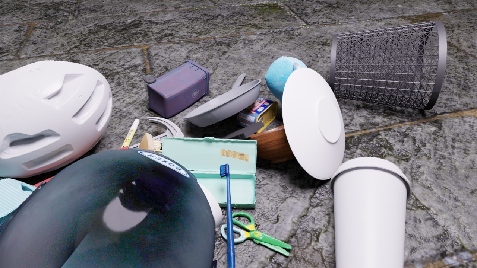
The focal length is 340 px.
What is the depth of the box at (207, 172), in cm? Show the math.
Edge pixels: (161, 153), (256, 153)
Actual size ≈ 18.2 cm
Apparent size = 256 - 161 = 95 px
Distance from the camera = focal length · actual size / apparent size = 340 · 18.2 / 95 = 65.1 cm
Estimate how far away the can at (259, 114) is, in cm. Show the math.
Edge pixels: (243, 127), (277, 101)
Actual size ≈ 10.3 cm
Apparent size = √((277 - 243)² + (127 - 101)²) = 43 px
Distance from the camera = focal length · actual size / apparent size = 340 · 10.3 / 43 = 81.4 cm
